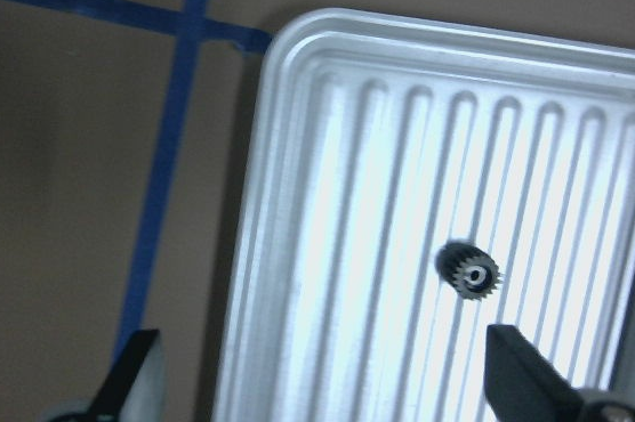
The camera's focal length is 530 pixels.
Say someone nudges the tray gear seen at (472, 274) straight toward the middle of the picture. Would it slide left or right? left
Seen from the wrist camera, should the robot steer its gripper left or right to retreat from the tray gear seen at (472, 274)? left
